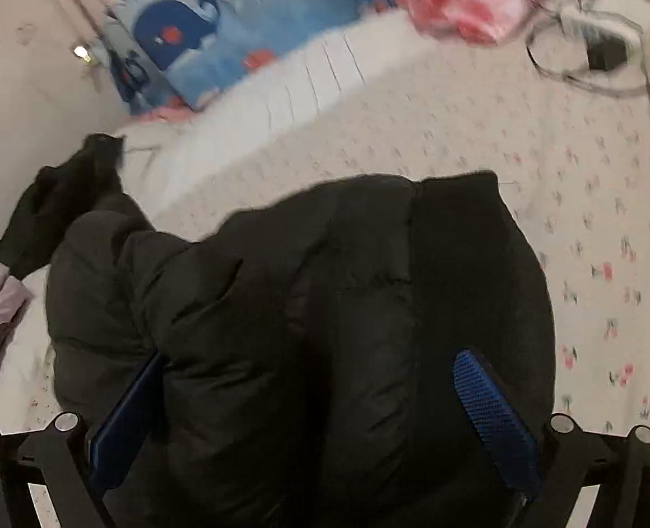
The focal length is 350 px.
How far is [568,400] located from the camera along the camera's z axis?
170 mm

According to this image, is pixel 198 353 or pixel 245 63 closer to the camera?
pixel 198 353

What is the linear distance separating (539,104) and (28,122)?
5.418 ft

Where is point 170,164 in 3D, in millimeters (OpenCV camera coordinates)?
(-410, -262, 829)

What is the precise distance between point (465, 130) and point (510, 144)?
67 millimetres

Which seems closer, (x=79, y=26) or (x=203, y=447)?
(x=203, y=447)

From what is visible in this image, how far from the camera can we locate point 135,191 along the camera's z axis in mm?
848

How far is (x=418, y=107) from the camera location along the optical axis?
1.477 ft

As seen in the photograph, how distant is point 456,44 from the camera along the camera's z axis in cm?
51.1

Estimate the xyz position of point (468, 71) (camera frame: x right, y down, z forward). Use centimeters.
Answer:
(22.9, -29.8, 44.8)

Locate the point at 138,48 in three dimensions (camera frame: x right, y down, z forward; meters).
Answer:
(-0.602, -0.698, 0.841)

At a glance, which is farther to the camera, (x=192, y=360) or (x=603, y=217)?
(x=603, y=217)

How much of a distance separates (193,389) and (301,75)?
2.516 feet

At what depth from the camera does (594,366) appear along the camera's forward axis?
17.1 cm

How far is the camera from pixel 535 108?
344 mm

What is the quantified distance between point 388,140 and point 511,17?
38.2 cm

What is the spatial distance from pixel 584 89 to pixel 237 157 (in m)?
0.652

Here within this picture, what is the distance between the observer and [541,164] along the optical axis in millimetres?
295

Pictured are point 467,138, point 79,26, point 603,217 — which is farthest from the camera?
point 79,26

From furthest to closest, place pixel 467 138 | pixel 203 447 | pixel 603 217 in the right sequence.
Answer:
pixel 467 138
pixel 603 217
pixel 203 447

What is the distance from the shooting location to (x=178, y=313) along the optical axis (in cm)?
10.3

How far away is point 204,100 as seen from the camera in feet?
3.172

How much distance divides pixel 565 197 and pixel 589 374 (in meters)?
0.167
